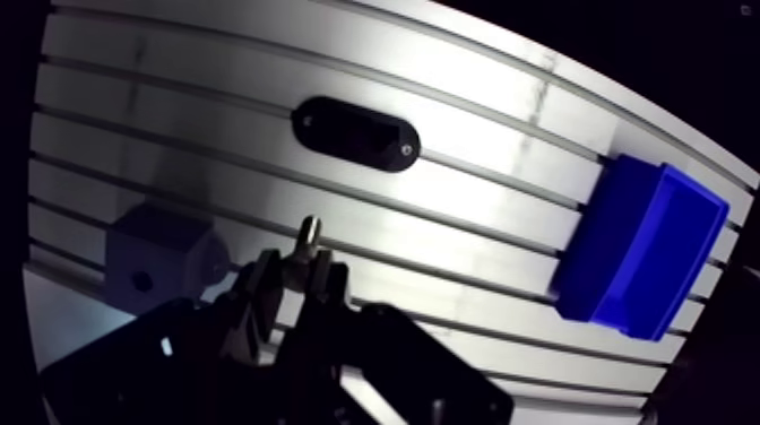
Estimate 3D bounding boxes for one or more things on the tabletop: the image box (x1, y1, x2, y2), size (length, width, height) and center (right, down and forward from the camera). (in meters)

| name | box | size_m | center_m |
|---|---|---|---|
| black oval plate | [291, 97, 421, 172] | [0.103, 0.044, 0.019] | [-0.019, -0.063, 0.341] |
| blue plastic bin | [553, 156, 729, 340] | [0.163, 0.114, 0.077] | [0.244, 0.035, 0.353] |

